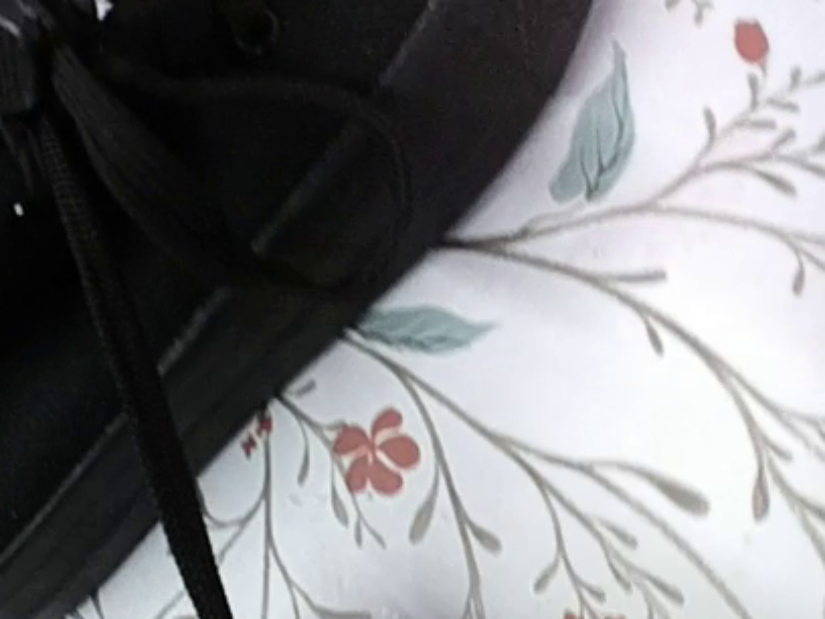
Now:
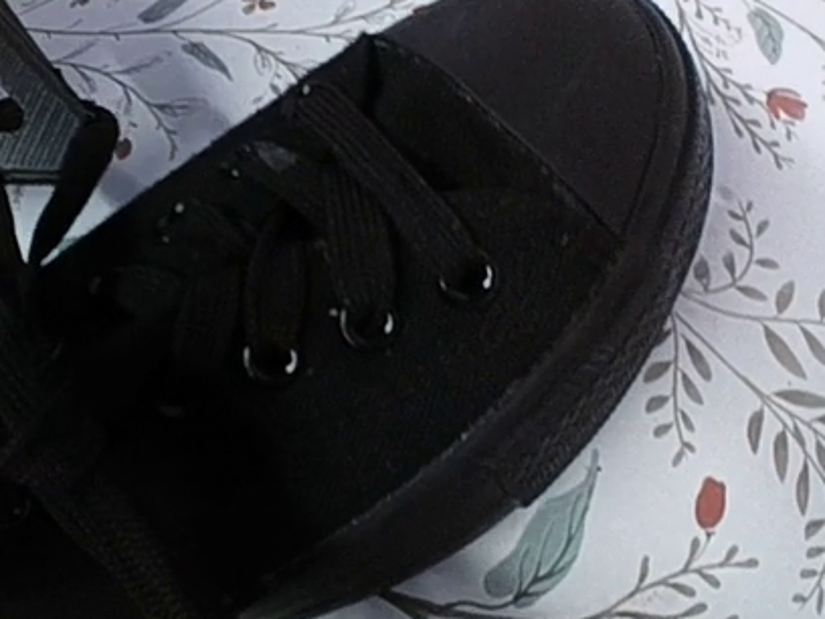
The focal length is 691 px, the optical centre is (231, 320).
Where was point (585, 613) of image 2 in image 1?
[668, 182]
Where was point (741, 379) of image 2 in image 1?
out of view
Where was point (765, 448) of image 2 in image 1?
out of view
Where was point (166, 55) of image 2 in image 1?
out of view
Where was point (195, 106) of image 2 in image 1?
out of view
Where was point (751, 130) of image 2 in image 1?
out of view
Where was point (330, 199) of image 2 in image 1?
out of view
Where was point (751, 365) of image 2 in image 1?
out of view
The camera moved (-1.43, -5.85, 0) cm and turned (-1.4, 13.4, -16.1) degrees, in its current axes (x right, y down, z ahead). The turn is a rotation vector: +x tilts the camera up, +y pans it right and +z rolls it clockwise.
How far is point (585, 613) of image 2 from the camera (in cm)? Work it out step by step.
Same point in image 1: (668, 182)
Lens distortion: too large to triangulate
Estimated depth ≈ 10.3 cm
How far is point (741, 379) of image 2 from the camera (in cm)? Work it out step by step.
Same point in image 1: out of view, so can't triangulate
Estimated depth ≈ 10.8 cm
